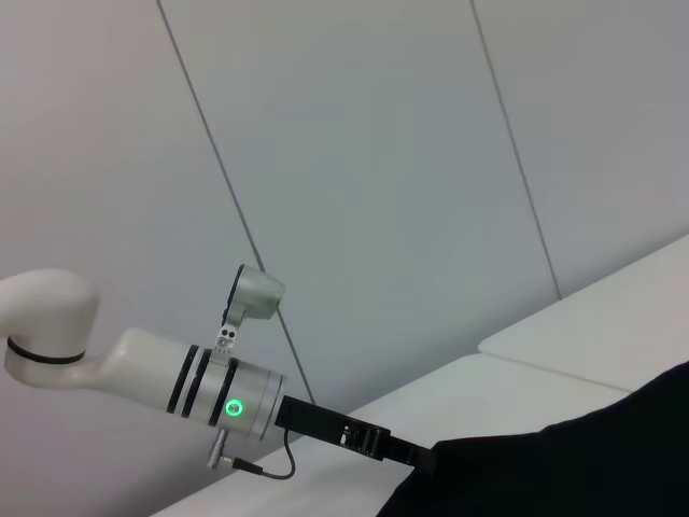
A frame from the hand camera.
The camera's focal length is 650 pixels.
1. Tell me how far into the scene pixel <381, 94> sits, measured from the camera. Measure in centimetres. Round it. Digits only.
85
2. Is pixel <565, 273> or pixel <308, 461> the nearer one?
pixel <308, 461>
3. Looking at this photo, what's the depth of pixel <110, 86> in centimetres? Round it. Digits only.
75
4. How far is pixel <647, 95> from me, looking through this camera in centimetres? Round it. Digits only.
98
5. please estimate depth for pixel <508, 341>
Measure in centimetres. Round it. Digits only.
84
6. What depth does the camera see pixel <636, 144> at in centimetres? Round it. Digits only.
98
